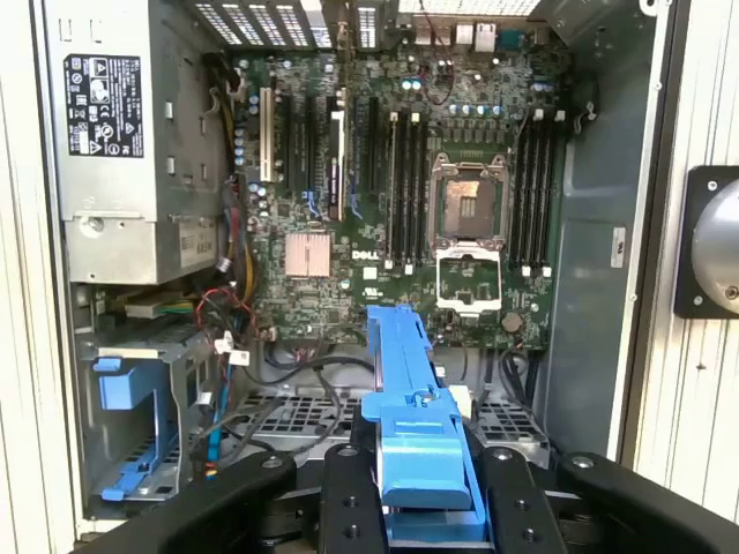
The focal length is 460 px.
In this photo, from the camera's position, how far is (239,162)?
448 mm

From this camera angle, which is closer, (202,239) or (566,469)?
(566,469)

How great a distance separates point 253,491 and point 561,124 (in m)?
0.449

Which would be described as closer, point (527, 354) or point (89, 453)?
point (89, 453)

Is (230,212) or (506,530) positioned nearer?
(506,530)

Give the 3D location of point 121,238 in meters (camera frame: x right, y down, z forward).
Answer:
(-0.175, -0.032, 0.321)

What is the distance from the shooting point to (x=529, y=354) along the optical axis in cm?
49.9

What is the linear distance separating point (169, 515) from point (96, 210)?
0.956 feet

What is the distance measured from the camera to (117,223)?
31.9 centimetres

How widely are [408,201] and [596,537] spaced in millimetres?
378

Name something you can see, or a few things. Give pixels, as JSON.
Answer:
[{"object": "motherboard", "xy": [346, 197]}]

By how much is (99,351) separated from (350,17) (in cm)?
32.5

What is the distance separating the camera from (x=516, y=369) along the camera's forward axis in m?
0.499

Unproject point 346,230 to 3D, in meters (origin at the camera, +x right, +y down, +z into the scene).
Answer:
(-0.022, -0.054, 0.464)

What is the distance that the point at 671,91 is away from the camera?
297 mm

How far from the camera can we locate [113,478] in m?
0.380

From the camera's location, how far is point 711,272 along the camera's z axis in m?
0.470

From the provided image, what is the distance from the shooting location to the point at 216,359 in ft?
1.428
